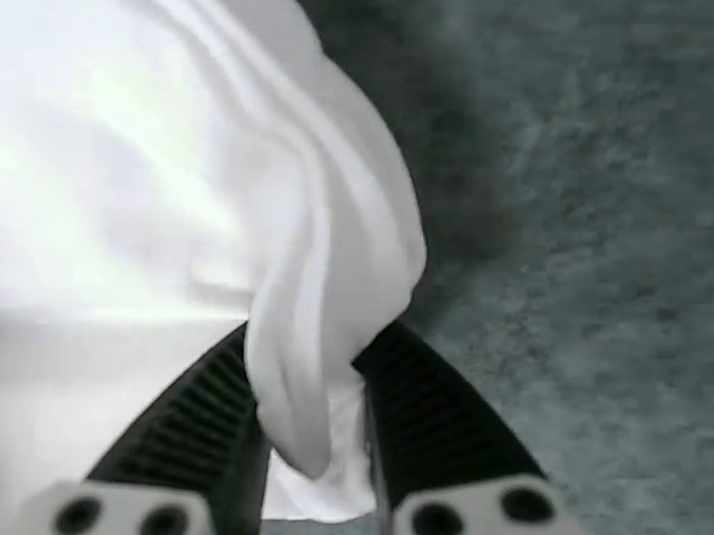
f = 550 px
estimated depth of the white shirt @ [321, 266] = 10.0 cm
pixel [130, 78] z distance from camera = 8.8 cm
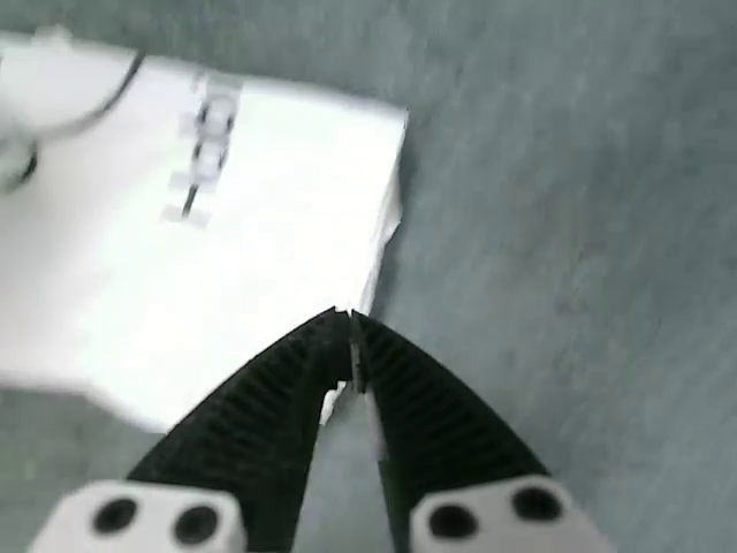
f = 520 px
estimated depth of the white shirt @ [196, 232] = 22.5 cm
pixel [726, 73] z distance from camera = 23.8 cm
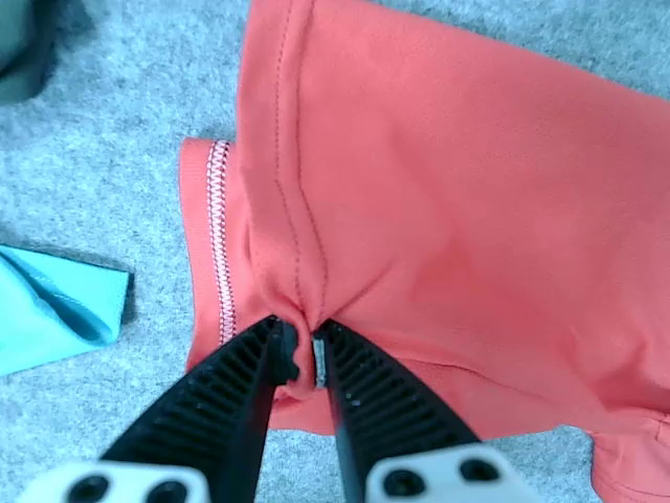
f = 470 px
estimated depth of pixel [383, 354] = 11.0 cm
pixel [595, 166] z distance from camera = 15.4 cm
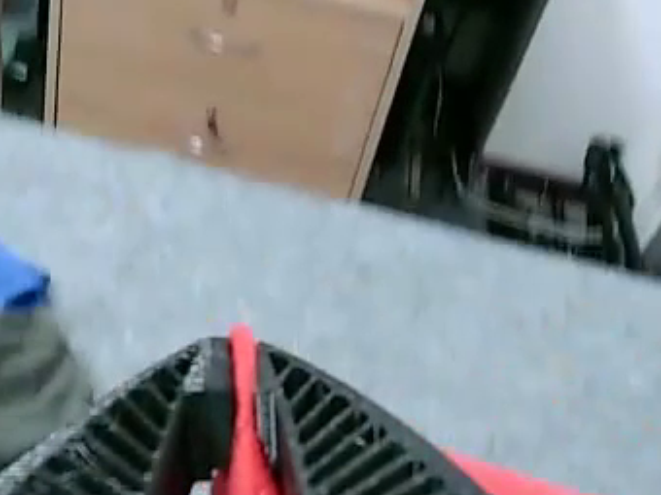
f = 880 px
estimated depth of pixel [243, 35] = 132.3 cm
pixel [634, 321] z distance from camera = 60.4 cm
